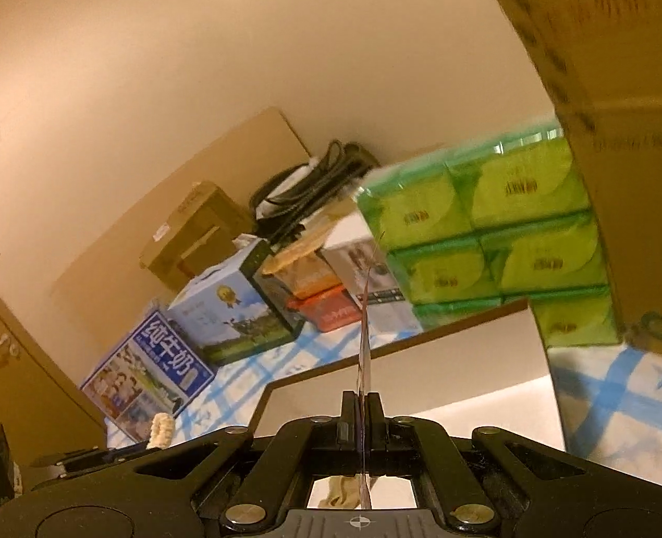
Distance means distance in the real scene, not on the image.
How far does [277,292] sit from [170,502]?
29.26 inches

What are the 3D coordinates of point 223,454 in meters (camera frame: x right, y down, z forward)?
(-0.024, 0.040, 0.077)

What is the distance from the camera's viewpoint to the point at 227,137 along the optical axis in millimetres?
1650

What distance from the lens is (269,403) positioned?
47.6 centimetres

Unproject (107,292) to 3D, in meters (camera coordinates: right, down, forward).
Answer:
(-0.950, 0.076, 1.461)

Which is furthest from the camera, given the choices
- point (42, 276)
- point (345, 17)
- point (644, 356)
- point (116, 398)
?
point (42, 276)

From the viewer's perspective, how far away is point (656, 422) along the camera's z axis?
0.241 metres

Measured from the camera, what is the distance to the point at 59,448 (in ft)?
4.572

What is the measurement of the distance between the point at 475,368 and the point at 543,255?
0.142 meters

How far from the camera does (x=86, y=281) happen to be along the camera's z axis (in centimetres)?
142.1

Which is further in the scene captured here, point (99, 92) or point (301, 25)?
point (99, 92)

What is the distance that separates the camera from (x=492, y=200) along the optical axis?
0.360m

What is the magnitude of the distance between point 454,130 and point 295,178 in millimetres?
627

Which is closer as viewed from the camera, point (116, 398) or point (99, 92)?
point (116, 398)

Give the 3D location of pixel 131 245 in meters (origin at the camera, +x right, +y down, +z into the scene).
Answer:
(-0.842, -0.114, 1.491)

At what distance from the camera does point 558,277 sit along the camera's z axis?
354mm

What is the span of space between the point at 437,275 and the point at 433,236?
54mm

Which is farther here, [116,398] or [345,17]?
[345,17]

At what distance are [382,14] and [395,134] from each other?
0.438 meters

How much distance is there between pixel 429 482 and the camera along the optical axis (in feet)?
0.206

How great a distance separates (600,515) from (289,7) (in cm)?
153.8

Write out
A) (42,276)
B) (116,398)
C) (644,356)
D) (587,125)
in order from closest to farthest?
1. (587,125)
2. (644,356)
3. (116,398)
4. (42,276)

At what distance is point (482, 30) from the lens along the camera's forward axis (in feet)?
2.506
